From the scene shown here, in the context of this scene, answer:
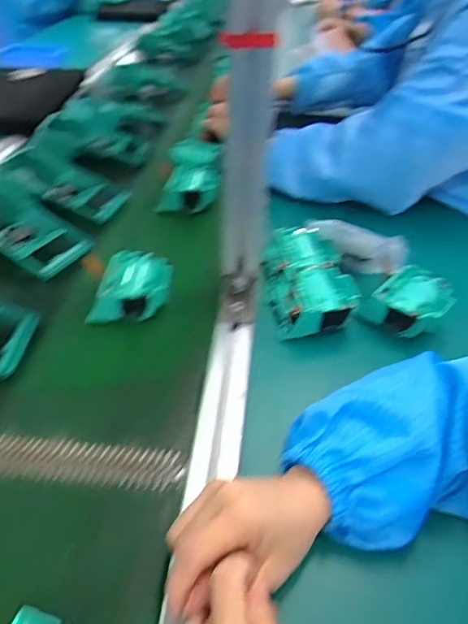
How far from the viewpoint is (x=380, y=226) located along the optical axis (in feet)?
2.27

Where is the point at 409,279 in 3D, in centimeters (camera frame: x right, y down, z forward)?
(19.0, -3.6, 51.1)

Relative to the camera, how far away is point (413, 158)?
24.07 inches

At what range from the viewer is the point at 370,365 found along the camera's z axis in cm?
48.6

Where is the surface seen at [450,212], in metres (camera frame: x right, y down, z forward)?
(0.320, -0.147, 0.697)

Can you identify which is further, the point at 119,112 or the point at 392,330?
the point at 119,112

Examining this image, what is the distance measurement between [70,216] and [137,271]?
204 mm

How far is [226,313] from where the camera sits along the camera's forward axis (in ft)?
1.65

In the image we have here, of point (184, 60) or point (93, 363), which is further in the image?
point (184, 60)

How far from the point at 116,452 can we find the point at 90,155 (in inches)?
21.42

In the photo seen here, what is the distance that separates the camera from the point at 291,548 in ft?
0.95

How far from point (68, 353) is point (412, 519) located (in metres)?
0.34

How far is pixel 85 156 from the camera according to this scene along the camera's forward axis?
75.6 centimetres

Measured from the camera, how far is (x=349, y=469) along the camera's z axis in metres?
0.32

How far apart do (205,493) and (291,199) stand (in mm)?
492

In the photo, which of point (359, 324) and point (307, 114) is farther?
point (307, 114)

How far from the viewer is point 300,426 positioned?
0.36 meters

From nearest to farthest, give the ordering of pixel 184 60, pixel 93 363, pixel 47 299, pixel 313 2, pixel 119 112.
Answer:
pixel 93 363 < pixel 47 299 < pixel 119 112 < pixel 184 60 < pixel 313 2

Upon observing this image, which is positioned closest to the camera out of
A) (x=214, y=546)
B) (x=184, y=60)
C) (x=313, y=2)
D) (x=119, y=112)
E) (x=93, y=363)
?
(x=214, y=546)

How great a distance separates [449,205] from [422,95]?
184 millimetres

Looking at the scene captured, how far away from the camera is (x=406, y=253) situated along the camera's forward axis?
0.60 meters

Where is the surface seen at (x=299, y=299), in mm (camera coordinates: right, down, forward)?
(65, -13, 470)

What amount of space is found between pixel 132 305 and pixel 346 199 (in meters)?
0.36
